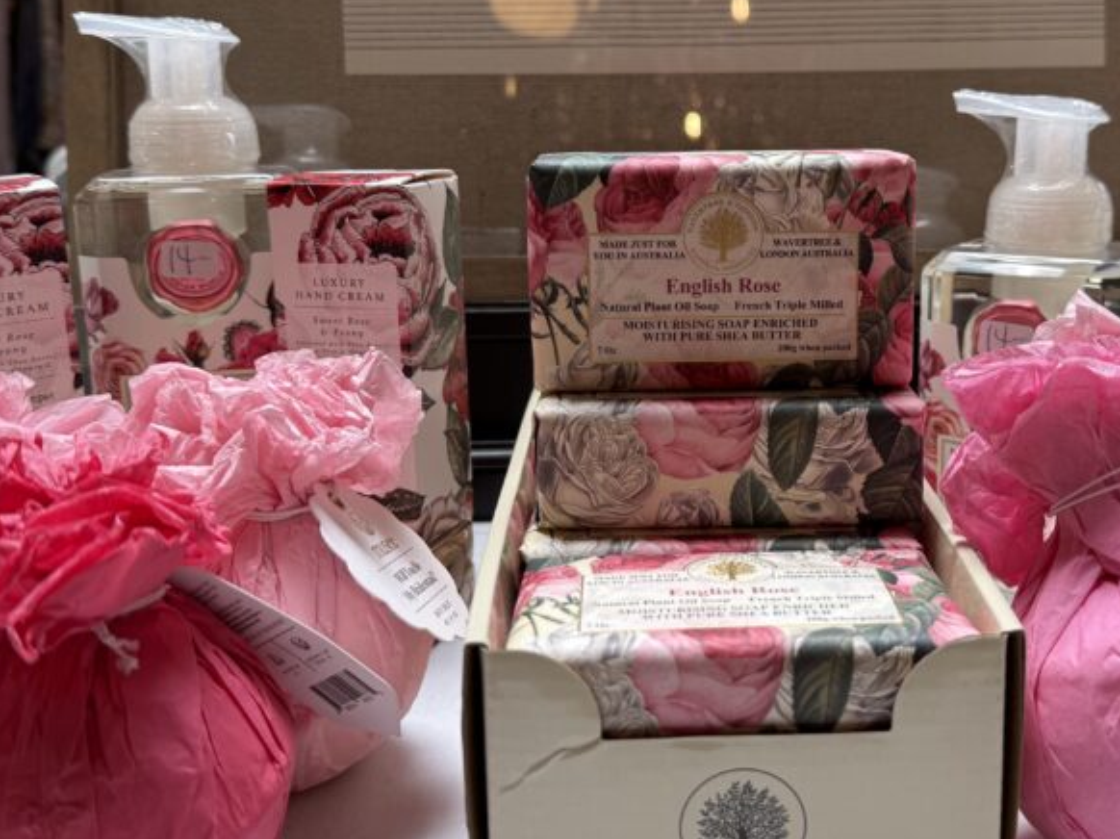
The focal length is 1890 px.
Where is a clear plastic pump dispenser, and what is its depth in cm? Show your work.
Position in the image: (178, 212)
Edges: (178, 20), (178, 358)
Apparent size = 358 - 20 = 338 px
Actual size: about 10.3 cm
Depth = focal length * actual size / apparent size = 1890 * 10.3 / 338 = 57.6 cm
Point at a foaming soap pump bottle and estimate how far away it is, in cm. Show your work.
Position in the image: (1028, 251)
Edges: (930, 480), (1095, 104)
Apparent size = sqrt((1095 - 930)^2 + (480 - 104)^2) = 411 px
Actual size: about 12.9 cm
Depth = focal length * actual size / apparent size = 1890 * 12.9 / 411 = 59.3 cm
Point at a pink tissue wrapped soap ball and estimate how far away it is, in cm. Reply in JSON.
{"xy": [1115, 616], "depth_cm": 45.2}
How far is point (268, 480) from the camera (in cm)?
49.1
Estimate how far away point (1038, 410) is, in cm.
46.4
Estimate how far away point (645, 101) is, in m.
0.730
